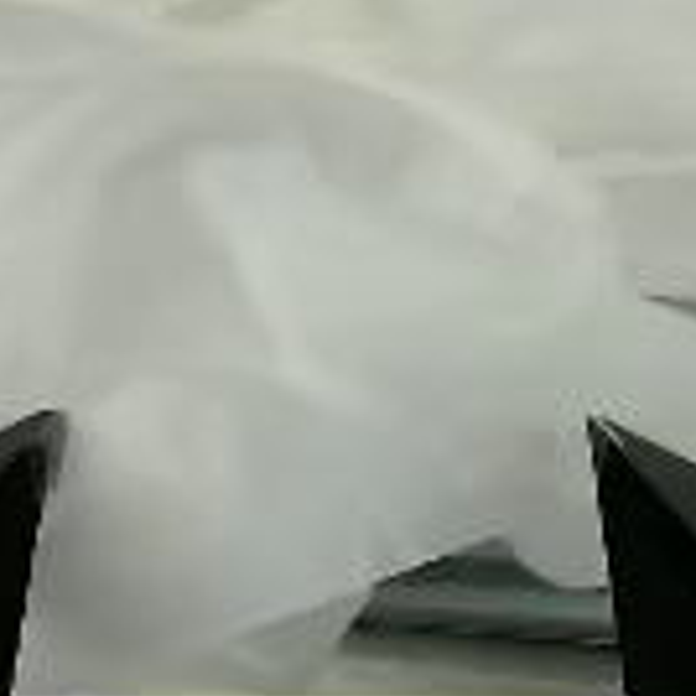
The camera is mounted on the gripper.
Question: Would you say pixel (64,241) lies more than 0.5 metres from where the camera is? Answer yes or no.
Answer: no

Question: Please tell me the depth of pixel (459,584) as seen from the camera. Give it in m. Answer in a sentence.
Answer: Pixel (459,584) sits about 0.323 metres away.

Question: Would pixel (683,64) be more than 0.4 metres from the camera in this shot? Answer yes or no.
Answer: no

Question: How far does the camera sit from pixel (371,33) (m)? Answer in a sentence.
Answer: Pixel (371,33) sits about 0.286 metres away.

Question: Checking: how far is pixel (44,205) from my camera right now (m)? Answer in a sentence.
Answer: It's 0.297 metres away.

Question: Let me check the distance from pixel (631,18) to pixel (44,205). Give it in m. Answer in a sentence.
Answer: I get 0.148 metres.

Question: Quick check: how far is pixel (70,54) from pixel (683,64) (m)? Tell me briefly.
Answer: Roughly 0.149 metres.

